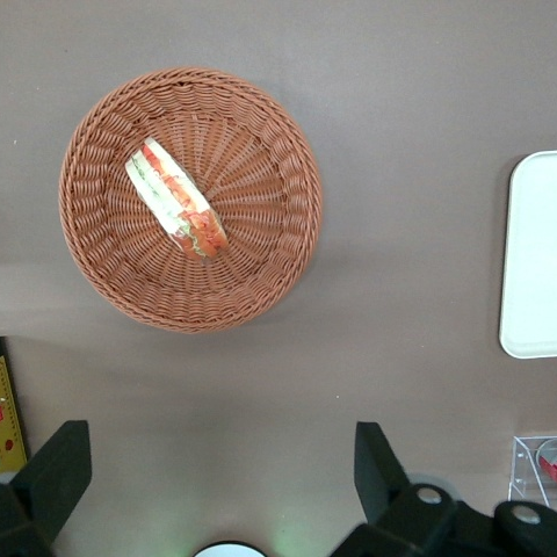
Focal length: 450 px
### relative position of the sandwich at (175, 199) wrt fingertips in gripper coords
left: 71 mm / up: 89 mm / forward: 309 mm

